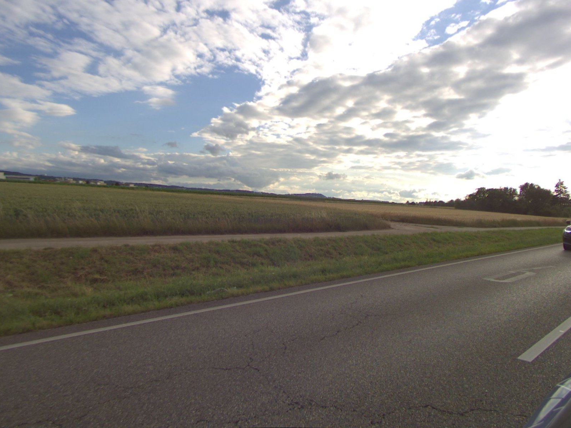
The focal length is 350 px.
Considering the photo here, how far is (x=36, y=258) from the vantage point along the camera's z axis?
7904 mm

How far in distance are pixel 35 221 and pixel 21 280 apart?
217 inches

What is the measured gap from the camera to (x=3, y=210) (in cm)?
1194

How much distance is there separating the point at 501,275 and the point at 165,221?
11.6 m

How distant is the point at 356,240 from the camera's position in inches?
595

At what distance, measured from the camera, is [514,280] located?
25.9 feet

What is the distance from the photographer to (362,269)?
8.79 metres

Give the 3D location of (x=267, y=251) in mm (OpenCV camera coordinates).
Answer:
(-600, 1194, 11627)

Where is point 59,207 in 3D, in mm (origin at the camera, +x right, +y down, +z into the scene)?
(-8878, -244, 13864)

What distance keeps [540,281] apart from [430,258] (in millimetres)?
3630

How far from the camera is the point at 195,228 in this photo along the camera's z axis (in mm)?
14648

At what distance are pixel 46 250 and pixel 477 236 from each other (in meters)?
22.0

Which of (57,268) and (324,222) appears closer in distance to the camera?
(57,268)

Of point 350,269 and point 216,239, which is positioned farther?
point 216,239

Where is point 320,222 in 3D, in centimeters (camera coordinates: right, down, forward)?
(192, 47, 1960)

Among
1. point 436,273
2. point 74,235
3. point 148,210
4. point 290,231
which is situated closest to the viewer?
point 436,273

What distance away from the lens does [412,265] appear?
1012cm

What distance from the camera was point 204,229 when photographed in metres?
14.9

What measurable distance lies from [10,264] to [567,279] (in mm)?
12212

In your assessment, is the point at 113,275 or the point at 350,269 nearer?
the point at 113,275

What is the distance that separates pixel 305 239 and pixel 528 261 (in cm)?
723

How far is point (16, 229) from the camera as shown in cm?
1097

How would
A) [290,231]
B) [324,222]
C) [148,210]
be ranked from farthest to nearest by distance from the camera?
[324,222], [290,231], [148,210]
